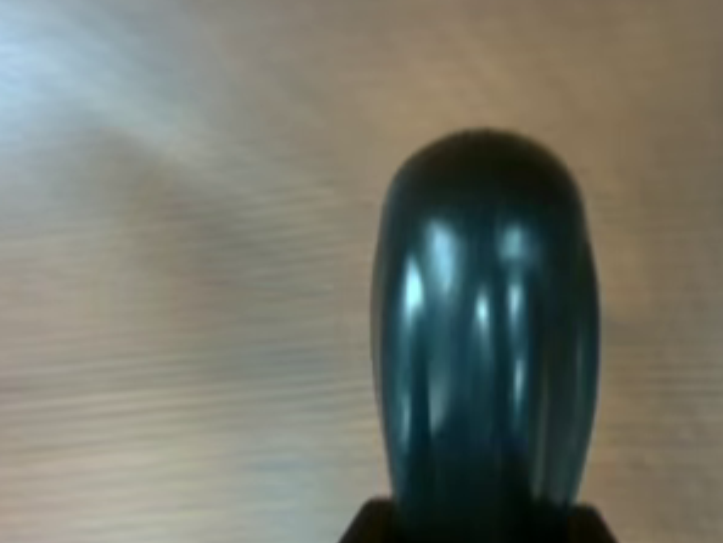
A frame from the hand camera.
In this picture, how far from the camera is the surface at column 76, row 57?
138 mm
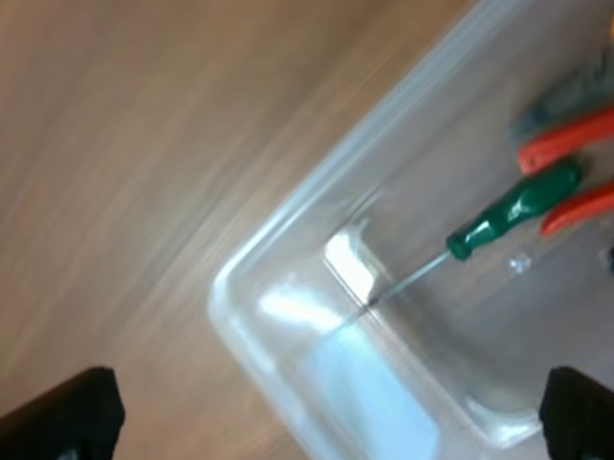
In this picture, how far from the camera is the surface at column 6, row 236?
414 mm
